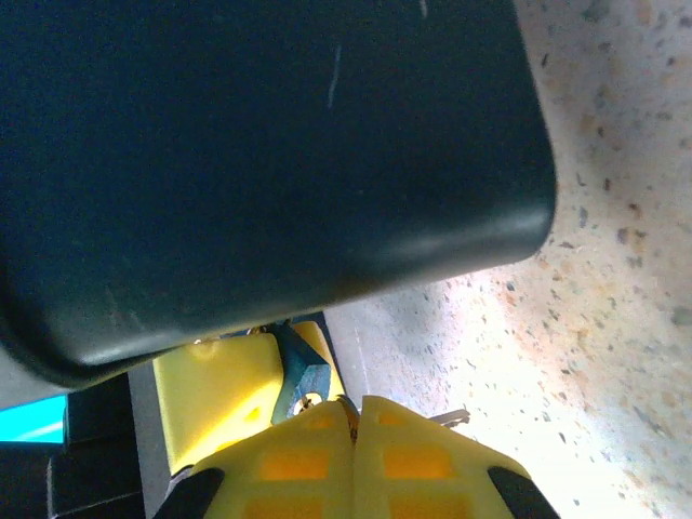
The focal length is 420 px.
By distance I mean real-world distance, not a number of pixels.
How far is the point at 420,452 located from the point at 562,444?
0.044 metres

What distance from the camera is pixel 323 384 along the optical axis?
0.113 metres

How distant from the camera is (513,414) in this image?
116 mm

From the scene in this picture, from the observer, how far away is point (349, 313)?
0.391 m

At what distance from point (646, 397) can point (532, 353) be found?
0.100 ft

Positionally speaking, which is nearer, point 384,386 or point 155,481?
point 155,481

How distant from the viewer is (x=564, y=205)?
0.239 ft

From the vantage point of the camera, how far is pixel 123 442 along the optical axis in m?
0.150

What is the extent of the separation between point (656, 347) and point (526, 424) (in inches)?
2.20

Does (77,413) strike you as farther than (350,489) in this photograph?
Yes

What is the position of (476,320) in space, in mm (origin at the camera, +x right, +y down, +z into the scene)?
(37, 16, 123)

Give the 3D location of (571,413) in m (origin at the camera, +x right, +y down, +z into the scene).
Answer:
(0.047, 0.031, 0.088)

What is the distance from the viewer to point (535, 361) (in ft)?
0.317

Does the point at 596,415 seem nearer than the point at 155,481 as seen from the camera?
Yes

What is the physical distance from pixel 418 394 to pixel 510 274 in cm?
13.4

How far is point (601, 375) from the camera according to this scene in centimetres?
7.6

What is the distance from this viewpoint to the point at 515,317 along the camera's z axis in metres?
0.100

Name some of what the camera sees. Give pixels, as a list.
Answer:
- padlock (270, 162)
